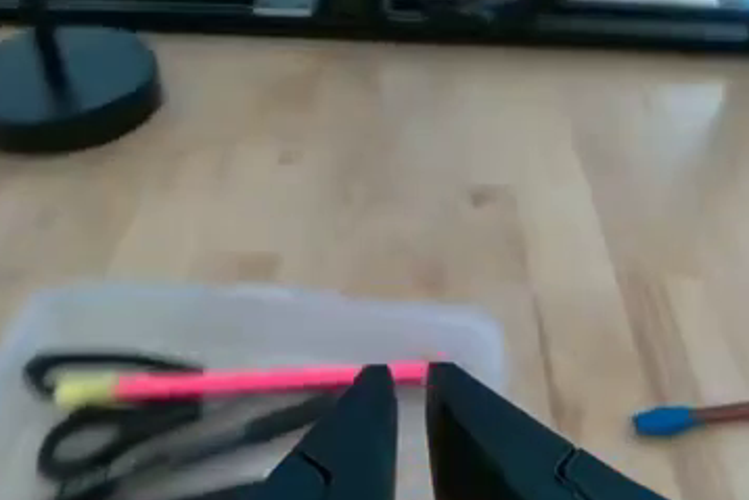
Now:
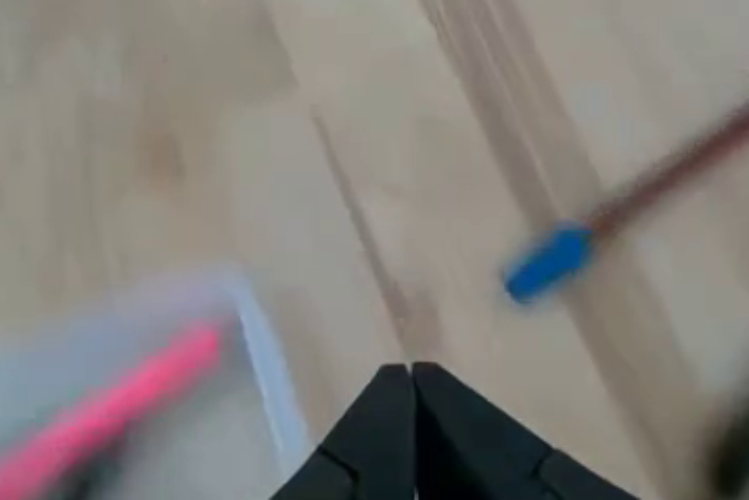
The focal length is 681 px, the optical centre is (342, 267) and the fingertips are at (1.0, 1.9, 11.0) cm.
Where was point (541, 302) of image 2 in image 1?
[651, 445]
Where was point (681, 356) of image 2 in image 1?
out of view
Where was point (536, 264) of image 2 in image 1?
[655, 419]
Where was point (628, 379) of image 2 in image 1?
out of view
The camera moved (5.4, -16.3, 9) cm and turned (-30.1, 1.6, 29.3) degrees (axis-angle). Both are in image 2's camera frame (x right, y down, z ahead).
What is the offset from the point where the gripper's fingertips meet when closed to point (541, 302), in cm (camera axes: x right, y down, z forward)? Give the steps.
In image 1: (651, 445)
Lens distortion: small
Without the rotation = (651, 445) rotated by (30.1, -1.6, -29.3) degrees = (603, -87)
Parallax in y = -87 - 302 = -389 px
Pixels from centre = -87 - 267 = -354 px
Depth = (focal length * move down - pixels from centre * move ahead) / parallax = (681 * (-16.3) - (-354) * 9) / (-389) = (-11100.3 - (-3186)) / (-389) = -7914.3 / (-389) = 20.3 cm
Right of the camera = (x - centre x) * depth / focal length = (541 - 342) * 20.3 / 681 = 5.9 cm
Down from the camera = (y - centre y) * depth / focal length = (302 - 267) * 20.3 / 681 = 1.0 cm
From the fingertips = (right, down, depth) - fingertips = (5.9, 1.0, 20.3) - (1.0, 1.9, 11.0) = (4.9, -0.9, 9.3) cm
Between the fingers? no
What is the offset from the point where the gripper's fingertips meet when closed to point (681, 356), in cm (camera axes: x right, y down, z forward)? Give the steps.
In image 1: out of view, so can't triangulate
Depth by eye ~ 18.9 cm
Right of the camera = (x - centre x) * depth / focal length = (681 - 342) * 18.9 / 681 = 9.4 cm
Down from the camera = (y - centre y) * depth / focal length = (356 - 267) * 18.9 / 681 = 2.5 cm
From the fingertips = (right, down, depth) - fingertips = (9.4, 2.5, 18.9) - (1.0, 1.9, 11.0) = (8.4, 0.6, 7.9) cm
Between the fingers? no
